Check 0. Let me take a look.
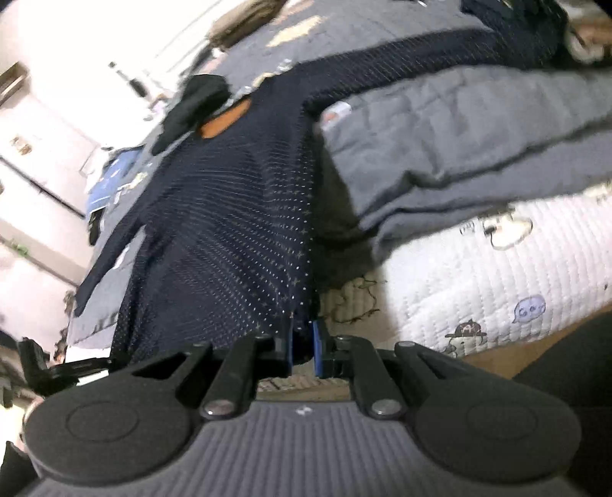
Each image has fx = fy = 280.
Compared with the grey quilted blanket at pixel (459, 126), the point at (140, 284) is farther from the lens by 19 centimetres.
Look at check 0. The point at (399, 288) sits 23 centimetres from the camera.
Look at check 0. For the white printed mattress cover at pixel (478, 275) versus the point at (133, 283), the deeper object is the point at (133, 283).
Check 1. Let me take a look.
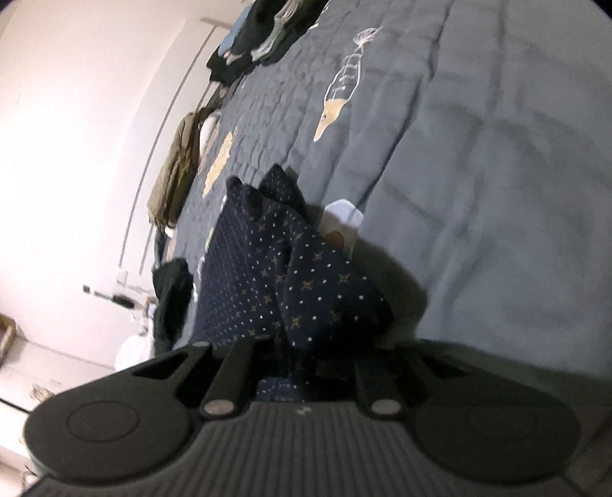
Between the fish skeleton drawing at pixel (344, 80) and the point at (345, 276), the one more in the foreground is the point at (345, 276).
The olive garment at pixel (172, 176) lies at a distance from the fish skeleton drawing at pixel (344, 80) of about 130 centimetres.
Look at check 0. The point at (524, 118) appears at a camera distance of 19 centimetres.
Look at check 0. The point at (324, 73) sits 42 centimetres from the camera.
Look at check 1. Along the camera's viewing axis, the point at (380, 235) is 14 centimetres out.
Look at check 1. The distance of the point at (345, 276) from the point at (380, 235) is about 4 centimetres.
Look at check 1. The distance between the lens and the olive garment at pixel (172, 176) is 129 centimetres.
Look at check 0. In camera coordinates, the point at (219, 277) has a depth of 26 centimetres.
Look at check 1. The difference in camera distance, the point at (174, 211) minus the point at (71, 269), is -25 centimetres.
